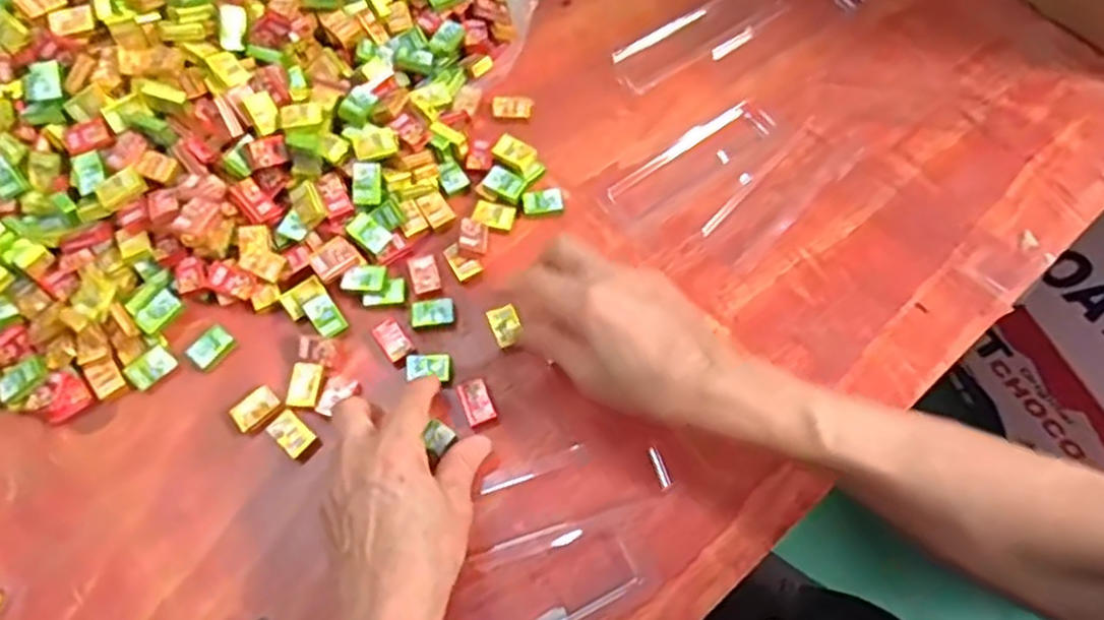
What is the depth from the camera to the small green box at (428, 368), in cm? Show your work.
Edge pixels: (404, 368), (452, 368)
Physical size across the line of sight ≈ 2.8 cm
Size in pixels = 452 - 404 = 48 px
Focal length ≈ 760 px
Distance from the camera = focal length * physical size / size in pixels = 760 * 2.8 / 48 = 44.3 cm
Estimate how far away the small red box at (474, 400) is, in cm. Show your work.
Edge pixels: (467, 380), (484, 424)
Physical size across the line of sight ≈ 2.7 cm
Size in pixels = sqrt((484 - 467)^2 + (424 - 380)^2) = 47 px
Distance from the camera = focal length * physical size / size in pixels = 760 * 2.7 / 47 = 43.7 cm
